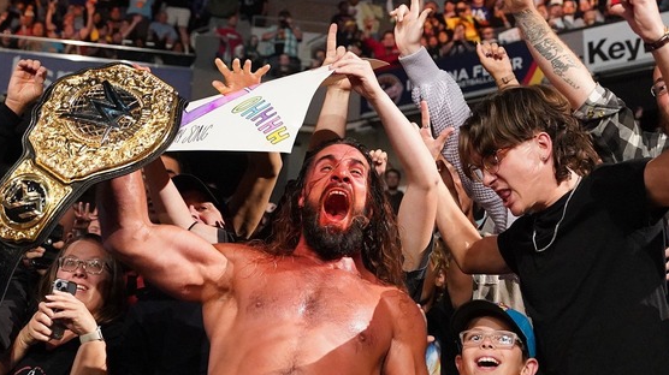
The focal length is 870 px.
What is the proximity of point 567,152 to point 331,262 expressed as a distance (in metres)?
0.81

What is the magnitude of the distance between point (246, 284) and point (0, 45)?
1214cm

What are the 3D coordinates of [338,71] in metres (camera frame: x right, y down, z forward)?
(0.01, -0.38, 2.87)

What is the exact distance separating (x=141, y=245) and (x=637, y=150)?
167 centimetres

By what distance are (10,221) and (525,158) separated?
1.53 meters

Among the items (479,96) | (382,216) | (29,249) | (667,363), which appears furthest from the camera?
(479,96)

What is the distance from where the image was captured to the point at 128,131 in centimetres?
214

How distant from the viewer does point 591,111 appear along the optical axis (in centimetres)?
287

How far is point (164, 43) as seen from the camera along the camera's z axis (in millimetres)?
13863

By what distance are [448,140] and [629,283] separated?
1345 mm

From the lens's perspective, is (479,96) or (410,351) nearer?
(410,351)

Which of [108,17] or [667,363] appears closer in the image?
[667,363]

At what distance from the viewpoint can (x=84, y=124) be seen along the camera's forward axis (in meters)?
2.13

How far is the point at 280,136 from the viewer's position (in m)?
2.76

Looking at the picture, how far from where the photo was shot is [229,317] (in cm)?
253

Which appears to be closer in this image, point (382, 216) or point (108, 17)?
point (382, 216)

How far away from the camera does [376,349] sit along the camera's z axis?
8.22 ft

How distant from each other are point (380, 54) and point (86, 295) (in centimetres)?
983

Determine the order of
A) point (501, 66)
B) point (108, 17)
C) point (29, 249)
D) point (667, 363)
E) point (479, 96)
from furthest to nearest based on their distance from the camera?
point (108, 17)
point (479, 96)
point (501, 66)
point (667, 363)
point (29, 249)

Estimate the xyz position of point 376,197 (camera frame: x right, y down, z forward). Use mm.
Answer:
(138, 34, 2903)

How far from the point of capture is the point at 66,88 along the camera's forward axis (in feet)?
7.24

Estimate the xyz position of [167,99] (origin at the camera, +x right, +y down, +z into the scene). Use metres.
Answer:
(-0.43, -0.23, 2.23)

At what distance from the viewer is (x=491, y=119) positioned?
2.75m
